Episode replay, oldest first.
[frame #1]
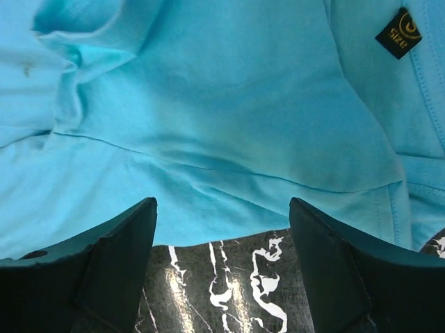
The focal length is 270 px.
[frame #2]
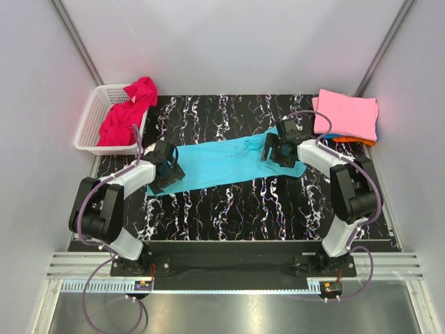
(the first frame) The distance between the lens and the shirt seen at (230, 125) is 165 mm.
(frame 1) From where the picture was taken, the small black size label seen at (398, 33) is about 131 mm away.
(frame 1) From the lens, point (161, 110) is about 172 mm away.
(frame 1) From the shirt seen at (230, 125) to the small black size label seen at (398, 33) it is 97 mm.
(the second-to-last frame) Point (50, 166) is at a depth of 221 mm.
